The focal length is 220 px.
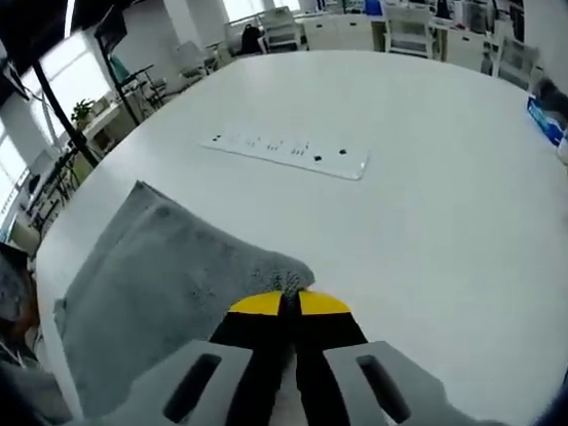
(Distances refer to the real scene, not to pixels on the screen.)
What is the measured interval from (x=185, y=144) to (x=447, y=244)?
0.454 m

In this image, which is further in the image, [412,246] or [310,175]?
[310,175]

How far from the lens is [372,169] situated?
23.7cm

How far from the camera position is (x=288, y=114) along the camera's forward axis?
1.178ft

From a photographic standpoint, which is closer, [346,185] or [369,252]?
[369,252]

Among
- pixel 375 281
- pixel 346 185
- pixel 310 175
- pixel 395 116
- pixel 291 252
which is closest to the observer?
pixel 375 281

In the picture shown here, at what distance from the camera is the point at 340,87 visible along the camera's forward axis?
38.8 cm

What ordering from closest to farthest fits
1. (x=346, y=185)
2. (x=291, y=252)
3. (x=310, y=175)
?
(x=291, y=252)
(x=346, y=185)
(x=310, y=175)

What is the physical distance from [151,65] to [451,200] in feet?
6.826

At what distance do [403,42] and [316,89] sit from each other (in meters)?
2.030

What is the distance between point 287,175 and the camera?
26.4 cm

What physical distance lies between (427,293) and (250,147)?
0.301 metres

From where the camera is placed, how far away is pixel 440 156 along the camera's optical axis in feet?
0.728

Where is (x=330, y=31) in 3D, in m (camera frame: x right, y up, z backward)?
(0.527, 2.011, -1.748)

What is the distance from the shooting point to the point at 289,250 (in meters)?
0.203

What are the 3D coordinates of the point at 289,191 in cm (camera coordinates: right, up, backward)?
(0.6, 2.5, -24.8)

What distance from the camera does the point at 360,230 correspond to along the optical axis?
0.197 metres

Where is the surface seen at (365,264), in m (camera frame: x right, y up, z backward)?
(0.070, -0.046, -0.177)

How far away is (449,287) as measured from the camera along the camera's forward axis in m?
0.139

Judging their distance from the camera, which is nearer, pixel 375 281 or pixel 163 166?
pixel 375 281

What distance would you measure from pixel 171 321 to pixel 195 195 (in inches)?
6.85

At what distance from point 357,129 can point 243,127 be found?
0.659 feet

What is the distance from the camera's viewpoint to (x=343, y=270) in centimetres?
17.9
